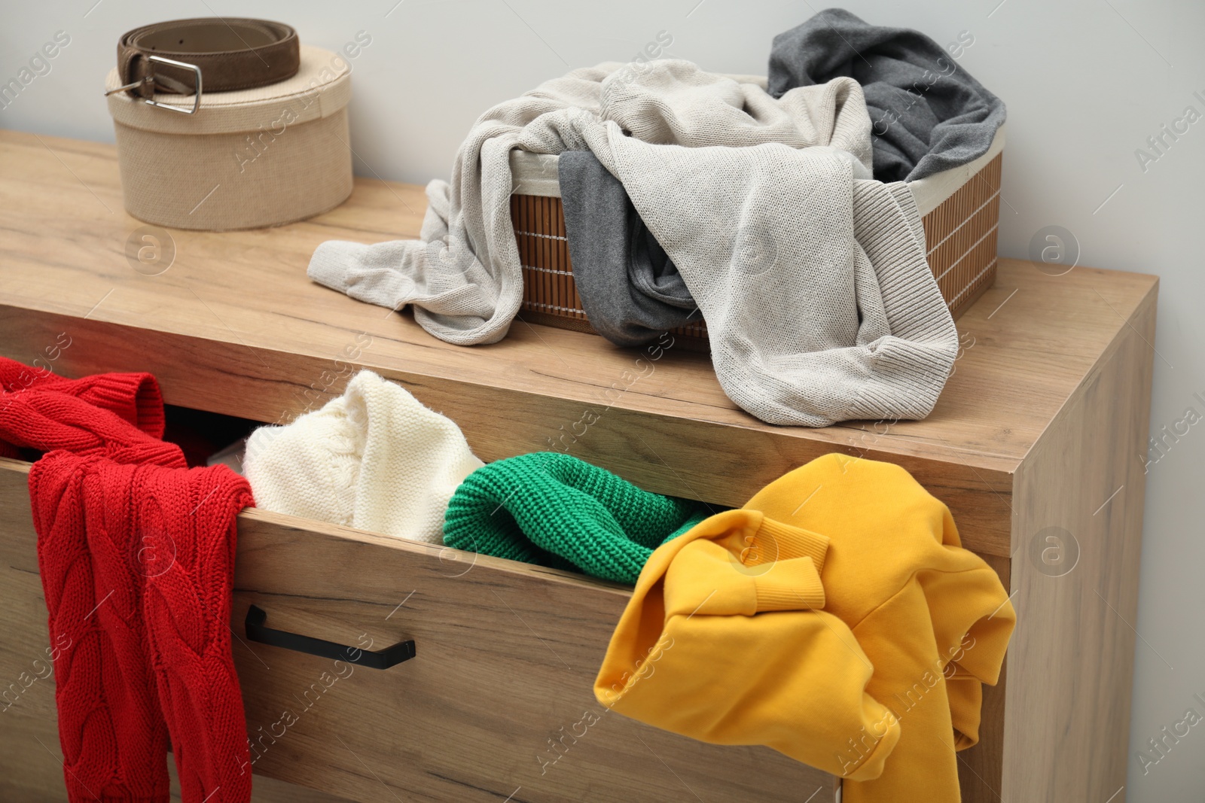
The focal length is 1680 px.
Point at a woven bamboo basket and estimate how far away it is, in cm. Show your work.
Pixel: (934, 195)
Edges: (522, 249), (996, 228)
Span in pixels = sqrt((996 - 522)^2 + (249 - 228)^2) = 474 px
Real span: about 34.8 cm
Distance from the camera = focal length * real span / span in pixels = 1680 * 34.8 / 474 = 123.3 cm
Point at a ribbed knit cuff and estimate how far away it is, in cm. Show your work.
Pixel: (904, 309)
Edges: (883, 184), (916, 418)
Span in pixels = sqrt((916 - 883)^2 + (418 - 184)^2) = 236 px
Real span: about 15.7 cm
Distance from the camera = focal length * real span / span in pixels = 1680 * 15.7 / 236 = 111.8 cm
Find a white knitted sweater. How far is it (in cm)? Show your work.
Pixel: (720, 224)
Edges: (324, 243), (937, 287)
Span in pixels = sqrt((937 - 324)^2 + (287 - 243)^2) = 615 px
Real span: about 41.7 cm
Distance from the camera = focal length * real span / span in pixels = 1680 * 41.7 / 615 = 113.9 cm
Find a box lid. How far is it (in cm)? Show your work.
Pixel: (245, 104)
Edges: (114, 120), (351, 86)
Span in pixels = sqrt((351 - 114)^2 + (120 - 86)^2) = 239 px
Real span: about 20.0 cm
Distance from the camera = focal length * real span / span in pixels = 1680 * 20.0 / 239 = 140.6 cm
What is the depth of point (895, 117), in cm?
125.2
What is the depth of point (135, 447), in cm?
117.0
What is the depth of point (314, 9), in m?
1.559
